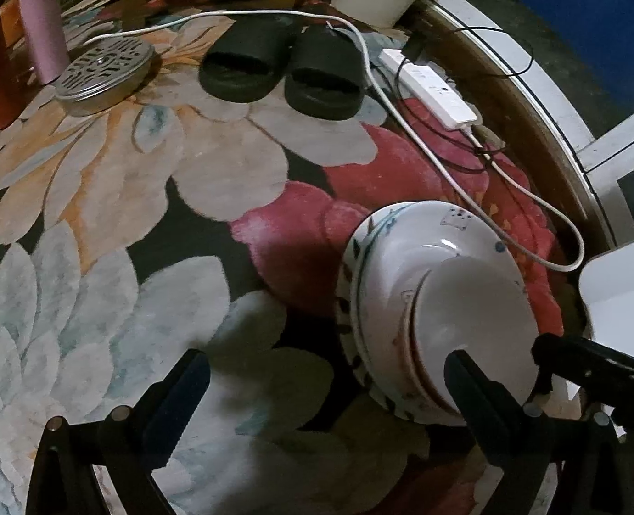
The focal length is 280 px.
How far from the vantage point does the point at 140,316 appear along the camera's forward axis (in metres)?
0.18

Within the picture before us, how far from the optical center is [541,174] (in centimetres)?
39.6

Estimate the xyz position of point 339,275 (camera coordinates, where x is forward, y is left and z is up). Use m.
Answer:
(0.202, -0.016, -0.013)

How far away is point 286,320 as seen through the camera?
21.2 centimetres

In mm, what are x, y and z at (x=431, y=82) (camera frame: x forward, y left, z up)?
(368, -181, 287)

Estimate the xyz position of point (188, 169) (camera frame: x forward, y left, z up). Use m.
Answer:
(0.231, 0.117, 0.081)

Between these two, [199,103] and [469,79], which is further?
[469,79]

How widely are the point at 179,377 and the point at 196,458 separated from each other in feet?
0.44

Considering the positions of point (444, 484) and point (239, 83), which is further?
point (239, 83)

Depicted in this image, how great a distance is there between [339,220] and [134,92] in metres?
0.29

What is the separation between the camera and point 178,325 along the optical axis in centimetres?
18.7

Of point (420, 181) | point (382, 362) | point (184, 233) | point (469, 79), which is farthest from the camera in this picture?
point (469, 79)

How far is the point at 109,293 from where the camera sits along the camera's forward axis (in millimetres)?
177

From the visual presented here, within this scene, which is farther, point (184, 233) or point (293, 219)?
point (293, 219)

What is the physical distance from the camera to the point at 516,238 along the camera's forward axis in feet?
1.10

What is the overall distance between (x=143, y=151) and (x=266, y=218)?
0.14 metres

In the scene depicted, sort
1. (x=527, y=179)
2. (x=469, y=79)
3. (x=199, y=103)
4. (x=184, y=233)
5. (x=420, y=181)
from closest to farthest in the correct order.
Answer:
(x=184, y=233) < (x=199, y=103) < (x=420, y=181) < (x=527, y=179) < (x=469, y=79)

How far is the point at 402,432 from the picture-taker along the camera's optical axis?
0.654 ft

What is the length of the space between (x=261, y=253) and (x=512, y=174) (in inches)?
17.52

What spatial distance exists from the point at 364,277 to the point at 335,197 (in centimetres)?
10.6

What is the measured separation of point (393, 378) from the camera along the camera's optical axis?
0.17 m

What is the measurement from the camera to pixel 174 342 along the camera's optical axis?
0.18 metres

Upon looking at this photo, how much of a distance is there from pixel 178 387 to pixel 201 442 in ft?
0.41
